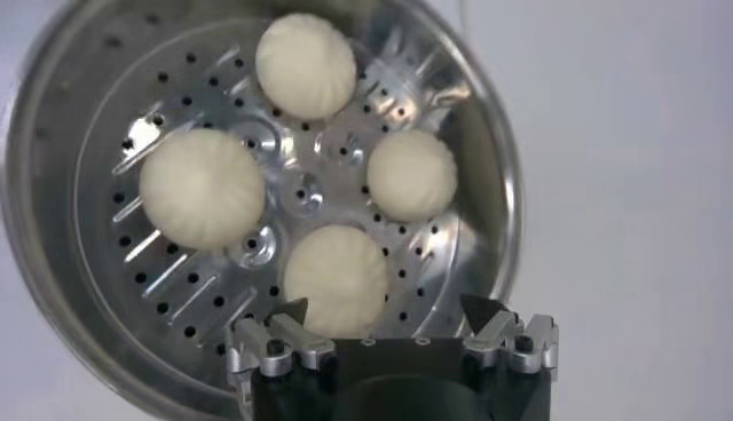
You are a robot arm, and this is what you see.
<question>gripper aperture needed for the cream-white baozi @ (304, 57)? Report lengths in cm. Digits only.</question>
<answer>7.6</answer>
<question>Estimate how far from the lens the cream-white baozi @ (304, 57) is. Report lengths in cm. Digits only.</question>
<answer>26.4</answer>
